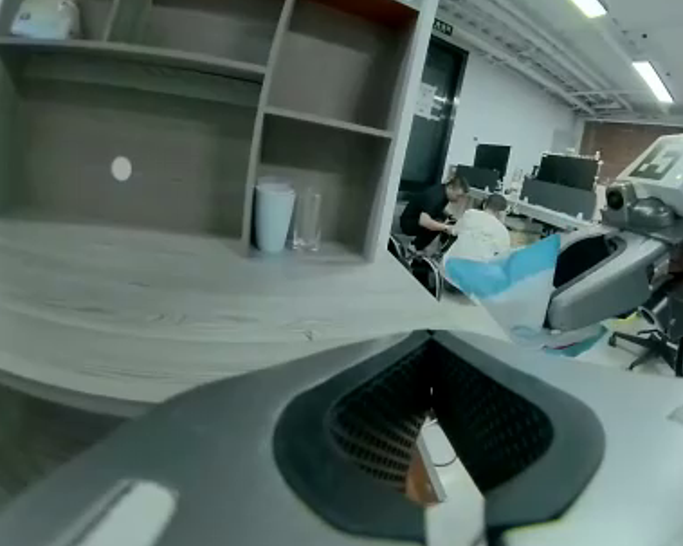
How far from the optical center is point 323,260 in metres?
0.59

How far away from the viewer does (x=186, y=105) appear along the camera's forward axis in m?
0.50

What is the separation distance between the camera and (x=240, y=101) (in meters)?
0.51

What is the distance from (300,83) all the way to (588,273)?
617mm

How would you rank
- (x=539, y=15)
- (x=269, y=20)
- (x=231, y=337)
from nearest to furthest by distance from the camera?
1. (x=231, y=337)
2. (x=269, y=20)
3. (x=539, y=15)

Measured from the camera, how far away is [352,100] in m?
0.54

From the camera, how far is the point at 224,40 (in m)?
0.44

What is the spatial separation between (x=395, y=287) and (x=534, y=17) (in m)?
3.44

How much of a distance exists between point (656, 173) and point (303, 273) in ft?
1.72

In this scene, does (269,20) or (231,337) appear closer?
(231,337)

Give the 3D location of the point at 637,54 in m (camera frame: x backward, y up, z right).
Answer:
(-1.211, 2.382, 3.278)

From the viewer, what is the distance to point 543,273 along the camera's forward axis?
0.13 m

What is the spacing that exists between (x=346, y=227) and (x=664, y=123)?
18.131 ft

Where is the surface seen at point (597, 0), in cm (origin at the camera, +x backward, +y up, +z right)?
(-69.6, 185.8, 167.4)

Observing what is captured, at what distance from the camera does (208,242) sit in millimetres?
581

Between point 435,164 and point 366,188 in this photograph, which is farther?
point 435,164

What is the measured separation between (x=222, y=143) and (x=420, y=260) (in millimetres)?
1305

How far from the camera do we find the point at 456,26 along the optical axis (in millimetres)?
2260

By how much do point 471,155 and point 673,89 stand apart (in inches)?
134.20

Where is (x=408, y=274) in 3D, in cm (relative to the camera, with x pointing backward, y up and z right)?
(-57.0, -0.7, 13.7)

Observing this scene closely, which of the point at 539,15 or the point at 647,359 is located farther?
the point at 539,15

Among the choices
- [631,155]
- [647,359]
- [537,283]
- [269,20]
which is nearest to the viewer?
[537,283]

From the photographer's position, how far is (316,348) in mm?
350
